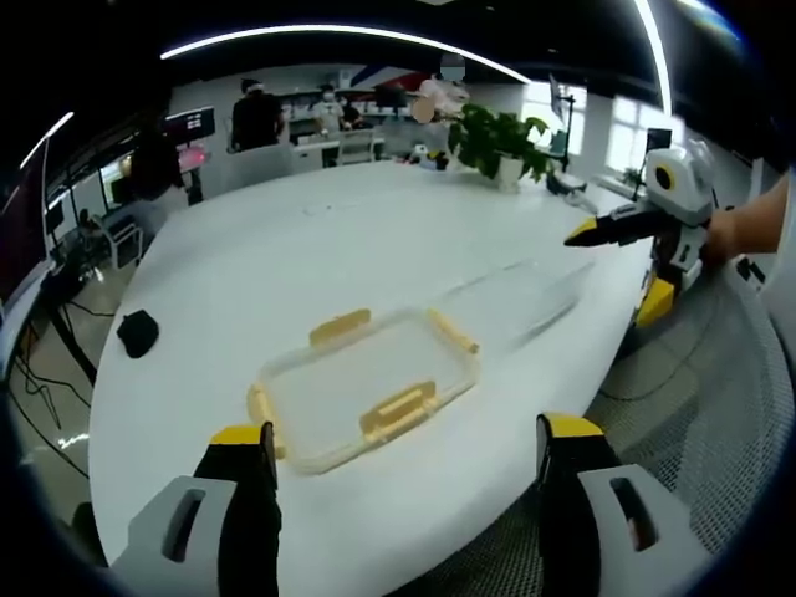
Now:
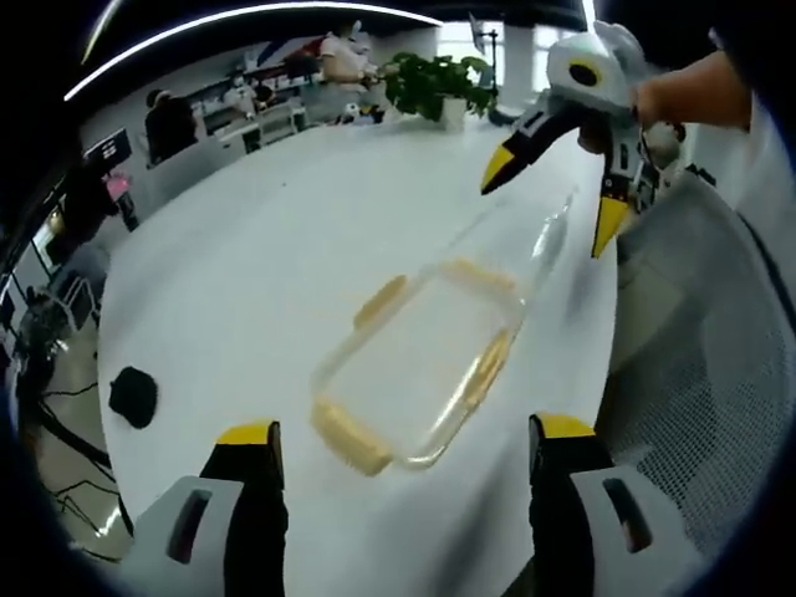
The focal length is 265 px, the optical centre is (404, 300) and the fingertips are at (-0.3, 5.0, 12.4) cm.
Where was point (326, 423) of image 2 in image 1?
[252, 403]
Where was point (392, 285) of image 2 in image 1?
[353, 316]
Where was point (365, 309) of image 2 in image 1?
[322, 329]
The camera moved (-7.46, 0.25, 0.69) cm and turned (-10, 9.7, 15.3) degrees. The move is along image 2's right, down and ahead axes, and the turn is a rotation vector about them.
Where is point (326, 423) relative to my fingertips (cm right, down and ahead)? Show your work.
In image 1: (252, 403)
Lens distortion: too large to triangulate
Depth by eye ≈ 16.2 cm
Right of the camera ≈ -5.4 cm
Down from the camera ≈ 8.4 cm
Offset = (right, down, depth) − fingertips = (-5.4, 8.4, 16.2) − (-0.3, 5.0, 12.4) = (-5.1, 3.4, 3.8) cm
Between the fingers? no
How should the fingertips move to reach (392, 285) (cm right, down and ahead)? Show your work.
In image 1: (353, 316)
Lens distortion: small
With the camera's turn undone = (353, 316) rotated by (10, -9.7, -15.3) degrees = (305, 289)
Shift in x = 305 − 392 = -87 px
Pixels from centre = 305 − 404 = -99 px
Depth = (focal length × move right − pixels from centre × move ahead) / shift = (265 × (-7.46) − (-99) × 0.69) / (-87) = (-1976.9 − (-68.31)) / (-87) = -1908.59 / (-87) = 21.9 cm
Right of the camera = (x − centre x) × depth / focal length = (392 − 404) × 21.9 / 265 = -1.0 cm
Down from the camera = (y − centre y) × depth / focal length = (285 − 300) × 21.9 / 265 = -1.2 cm
Offset = (right, down, depth) − fingertips = (-1.0, -1.2, 21.9) − (-0.3, 5.0, 12.4) = (-0.7, -6.2, 9.5) cm
Between the fingers? no
